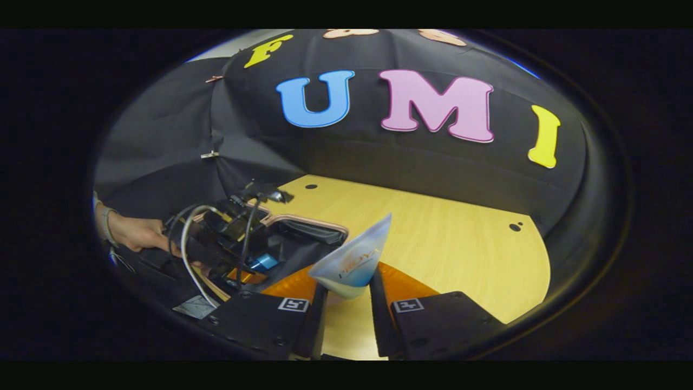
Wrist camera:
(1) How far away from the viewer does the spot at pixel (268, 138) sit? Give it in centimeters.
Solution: I'd estimate 59.5 cm.
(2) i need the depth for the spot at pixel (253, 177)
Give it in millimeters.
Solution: Maybe 724 mm.
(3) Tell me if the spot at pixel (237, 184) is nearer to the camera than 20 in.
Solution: no
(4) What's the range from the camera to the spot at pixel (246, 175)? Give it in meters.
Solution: The camera is 0.699 m from the spot at pixel (246, 175).
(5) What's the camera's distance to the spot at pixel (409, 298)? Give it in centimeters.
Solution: The camera is 8.1 cm from the spot at pixel (409, 298).
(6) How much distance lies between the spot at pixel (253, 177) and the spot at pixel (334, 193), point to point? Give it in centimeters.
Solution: Roughly 44.6 cm.
